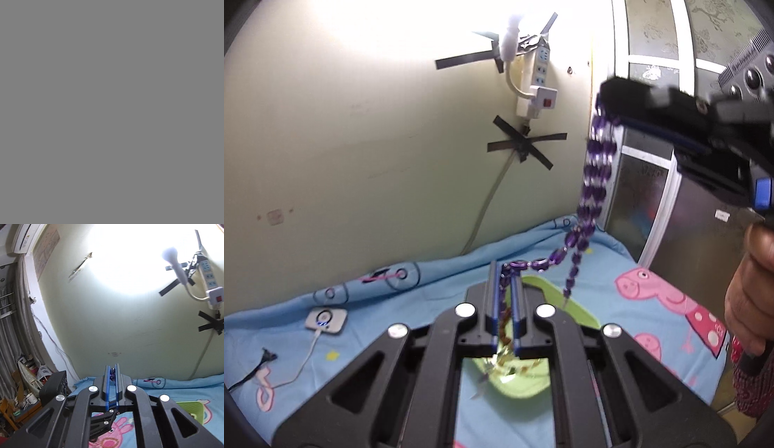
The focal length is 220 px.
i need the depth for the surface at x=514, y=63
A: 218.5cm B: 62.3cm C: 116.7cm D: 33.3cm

D

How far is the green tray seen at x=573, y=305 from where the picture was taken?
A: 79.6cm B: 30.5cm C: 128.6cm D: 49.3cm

B

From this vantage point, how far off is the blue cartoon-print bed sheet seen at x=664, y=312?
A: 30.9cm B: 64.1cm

A

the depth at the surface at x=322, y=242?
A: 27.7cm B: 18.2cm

A

